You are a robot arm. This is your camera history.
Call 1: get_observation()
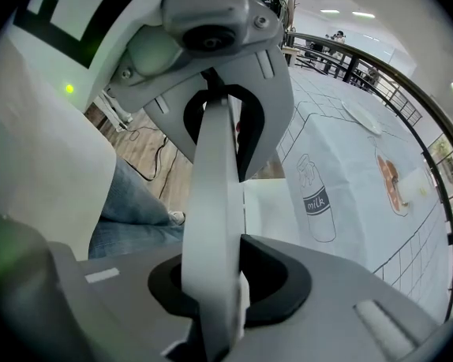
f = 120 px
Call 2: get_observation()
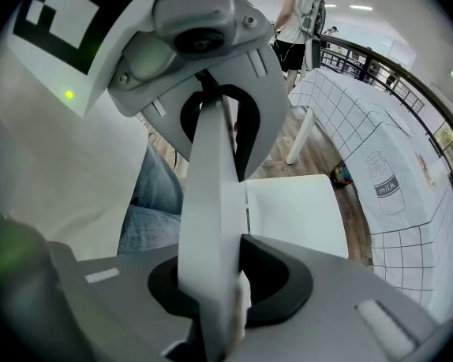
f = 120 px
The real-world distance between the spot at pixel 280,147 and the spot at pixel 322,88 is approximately 73.0 centimeters.
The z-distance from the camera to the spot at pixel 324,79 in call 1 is 30.7 centimeters.
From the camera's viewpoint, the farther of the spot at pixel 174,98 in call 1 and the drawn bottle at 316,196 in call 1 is the drawn bottle at 316,196 in call 1.
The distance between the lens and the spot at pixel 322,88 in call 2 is 34.1 centimeters.
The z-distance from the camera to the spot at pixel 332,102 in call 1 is 21.6 centimeters.
